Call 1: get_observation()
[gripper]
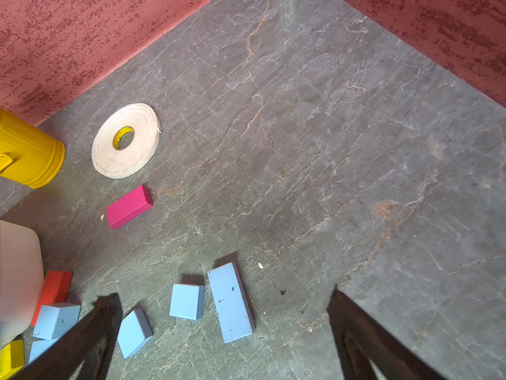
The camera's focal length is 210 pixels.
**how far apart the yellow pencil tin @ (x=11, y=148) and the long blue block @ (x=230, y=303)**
367 millimeters

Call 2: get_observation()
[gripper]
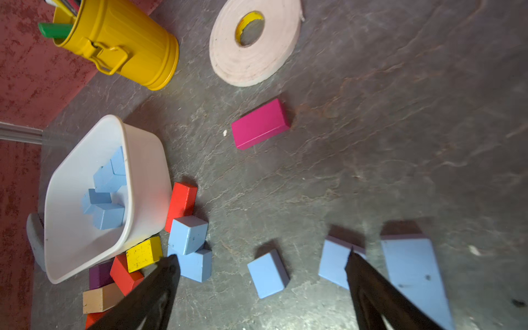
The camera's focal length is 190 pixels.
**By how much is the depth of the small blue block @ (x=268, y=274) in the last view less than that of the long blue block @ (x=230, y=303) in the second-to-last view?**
32 millimeters

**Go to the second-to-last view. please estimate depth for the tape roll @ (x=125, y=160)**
318 millimeters

